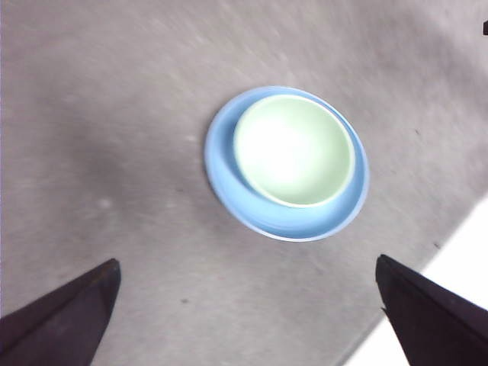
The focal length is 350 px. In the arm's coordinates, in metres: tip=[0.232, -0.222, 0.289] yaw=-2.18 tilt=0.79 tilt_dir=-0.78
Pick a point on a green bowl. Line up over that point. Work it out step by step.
Green bowl: at (293, 149)
Going straight down, the gripper lands at: (210, 314)
Gap right in the image ≈ 0.101 m
Gap up in the image ≈ 0.202 m
Image right, in the arm's axes = (cos(yaw), sin(yaw)) = (cos(-2.18), sin(-2.18)) = (-0.572, -0.820)
Image up, in the arm's axes = (-sin(yaw), cos(yaw)) = (0.820, -0.572)
Move = gap right × image right + gap up × image up = 0.101 × (-0.572, -0.820) + 0.202 × (0.820, -0.572) = (0.108, -0.198) m
New position = tip + move = (0.232, -0.222) + (0.108, -0.198) = (0.340, -0.420) m
Distance to move = √(0.108² + (-0.198)²) = 0.226 m
Lined up to begin with (within 0.02 m)? 0.226 ≥ 0.02, so no
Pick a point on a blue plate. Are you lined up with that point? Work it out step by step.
Blue plate: at (278, 221)
Going straight down, the gripper lands at: (210, 314)
Gap right in the image ≈ 0.076 m
Gap up in the image ≈ 0.101 m
Image right, in the arm's axes = (cos(yaw), sin(yaw)) = (cos(-2.18), sin(-2.18)) = (-0.572, -0.820)
Image up, in the arm's axes = (-sin(yaw), cos(yaw)) = (0.820, -0.572)
Move = gap right × image right + gap up × image up = 0.076 × (-0.572, -0.820) + 0.101 × (0.820, -0.572) = (0.039, -0.120) m
New position = tip + move = (0.232, -0.222) + (0.039, -0.120) = (0.271, -0.342) m
Distance to move = √(0.039² + (-0.120)²) = 0.126 m
Lined up (within 0.02 m)? 0.126 ≥ 0.02, so no
